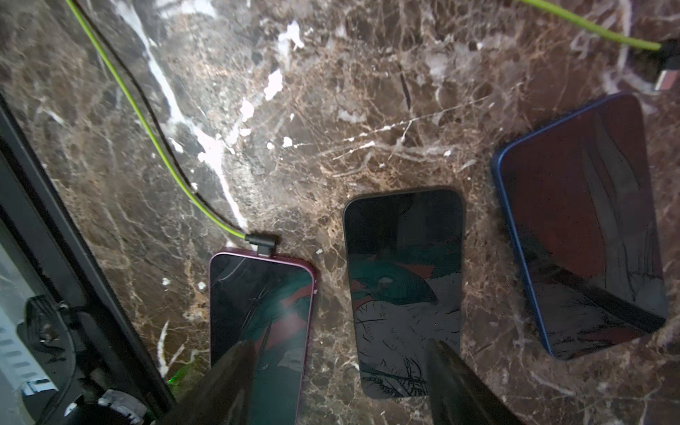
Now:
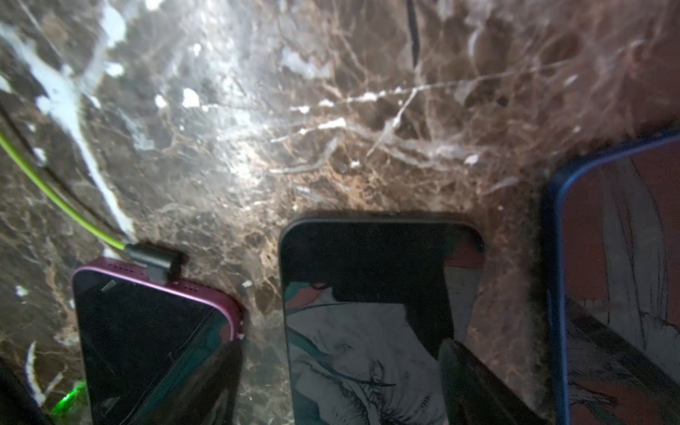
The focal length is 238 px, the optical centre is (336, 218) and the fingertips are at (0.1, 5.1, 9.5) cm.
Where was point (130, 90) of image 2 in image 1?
[253, 142]
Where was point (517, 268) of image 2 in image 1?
[486, 214]
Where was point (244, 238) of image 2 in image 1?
[317, 220]
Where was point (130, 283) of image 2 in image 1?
[248, 260]
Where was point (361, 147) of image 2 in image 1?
[384, 155]
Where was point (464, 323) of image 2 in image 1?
[461, 256]
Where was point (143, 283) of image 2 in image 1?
[257, 258]
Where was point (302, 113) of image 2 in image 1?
[350, 141]
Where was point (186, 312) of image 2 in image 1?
[282, 277]
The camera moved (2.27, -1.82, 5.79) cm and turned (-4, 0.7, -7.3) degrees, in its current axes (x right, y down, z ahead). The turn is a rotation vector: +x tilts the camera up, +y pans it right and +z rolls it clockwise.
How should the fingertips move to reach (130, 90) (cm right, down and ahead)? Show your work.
In image 1: (253, 142)
Lens distortion: small
Without the rotation = (253, 142) rotated by (4, -0.7, 7.3) degrees = (259, 112)
Disparity in x = 259 - 130 = 129 px
Pixels from centre = 259 - 336 = -77 px
Depth = (focal length · move right - pixels from centre · move ahead) / disparity = (238 · 2.27 - (-77) · 5.79) / 129 = (540.26 - (-445.83)) / 129 = 986.09 / 129 = 7.6 cm
Right of the camera ≈ -6.6 cm
Down from the camera ≈ -3.8 cm
From the fingertips = (right, down, depth) - fingertips = (-6.6, -3.8, 7.6) - (0.1, 5.1, 9.5) = (-6.7, -8.9, -1.9) cm
Would the fingertips close on that exact spot? no
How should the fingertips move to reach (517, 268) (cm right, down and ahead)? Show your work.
In image 1: (486, 214)
Lens distortion: small, but non-square pixels can throw off triangulation
Depth ≈ 8.8 cm
Right of the camera = (x - centre x) · depth / focal length = (517 - 336) · 8.8 / 238 = 6.7 cm
Down from the camera = (y - centre y) · depth / focal length = (268 - 218) · 8.8 / 238 = 1.8 cm
From the fingertips = (right, down, depth) - fingertips = (6.7, 1.8, 8.8) - (0.1, 5.1, 9.5) = (6.6, -3.3, -0.7) cm
Would the fingertips close on that exact spot? no
